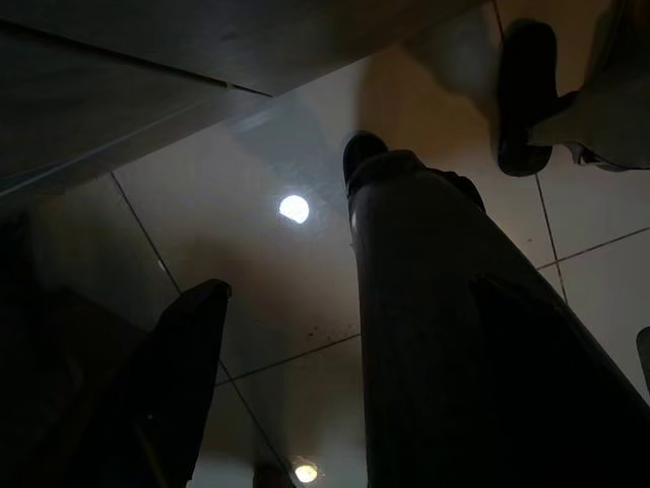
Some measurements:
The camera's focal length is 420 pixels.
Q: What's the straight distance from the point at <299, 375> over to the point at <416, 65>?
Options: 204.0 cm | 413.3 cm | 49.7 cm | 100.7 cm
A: 49.7 cm
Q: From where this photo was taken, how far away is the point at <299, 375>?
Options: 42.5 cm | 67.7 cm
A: 67.7 cm
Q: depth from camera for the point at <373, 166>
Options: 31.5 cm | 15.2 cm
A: 31.5 cm
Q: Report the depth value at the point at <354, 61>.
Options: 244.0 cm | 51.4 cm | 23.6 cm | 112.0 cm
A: 51.4 cm
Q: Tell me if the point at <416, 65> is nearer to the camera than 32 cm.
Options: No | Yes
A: No
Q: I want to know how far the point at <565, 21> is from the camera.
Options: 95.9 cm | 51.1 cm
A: 51.1 cm
